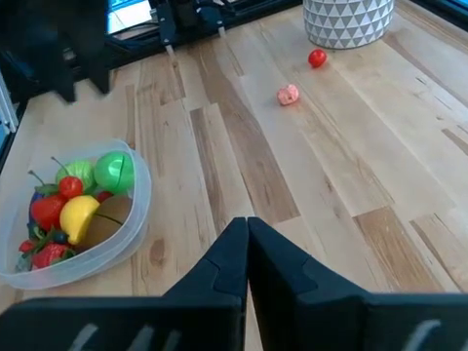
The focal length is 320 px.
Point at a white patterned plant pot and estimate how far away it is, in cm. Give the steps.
Pixel: (346, 23)
Endpoints: (305, 24), (388, 24)
Size in the image = 388 - 305 = 83 px
Real size ≈ 12.2 cm
Distance = focal length × real size / size in the image = 320 × 12.2 / 83 = 47.0 cm
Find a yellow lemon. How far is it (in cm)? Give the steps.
Pixel: (82, 205)
Endpoints: (67, 234), (86, 195)
Size in the image = √((86 - 67)² + (234 - 195)²) = 43 px
Real size ≈ 4.5 cm
Distance = focal length × real size / size in the image = 320 × 4.5 / 43 = 33.5 cm
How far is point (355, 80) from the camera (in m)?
0.442
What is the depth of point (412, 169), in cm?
32.7
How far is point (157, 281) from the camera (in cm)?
31.2
